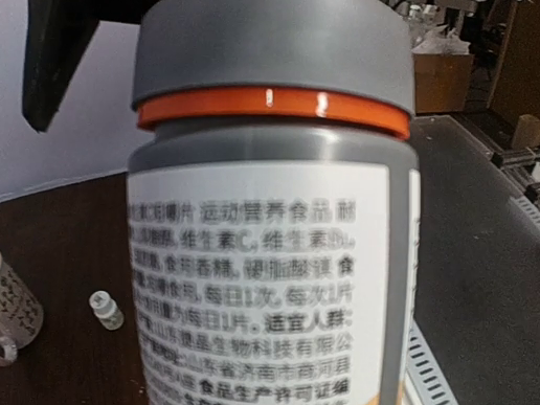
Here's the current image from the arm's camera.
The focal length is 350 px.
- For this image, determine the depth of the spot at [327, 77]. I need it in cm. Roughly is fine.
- 4 cm
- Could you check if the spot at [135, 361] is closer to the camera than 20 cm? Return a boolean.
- False
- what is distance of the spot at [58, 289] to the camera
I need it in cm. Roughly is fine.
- 43 cm
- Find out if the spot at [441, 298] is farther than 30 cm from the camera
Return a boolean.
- True
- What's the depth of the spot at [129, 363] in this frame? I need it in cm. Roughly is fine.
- 36 cm
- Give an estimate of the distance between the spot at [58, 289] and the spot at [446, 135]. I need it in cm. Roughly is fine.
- 81 cm
